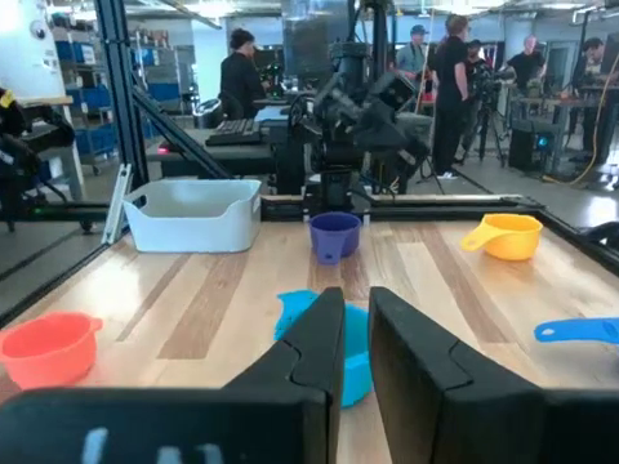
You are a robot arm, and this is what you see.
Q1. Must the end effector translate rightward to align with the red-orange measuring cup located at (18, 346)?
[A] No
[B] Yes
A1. [A]

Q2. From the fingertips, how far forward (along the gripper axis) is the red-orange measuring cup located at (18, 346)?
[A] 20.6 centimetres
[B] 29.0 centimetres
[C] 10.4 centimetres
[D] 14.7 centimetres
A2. [A]

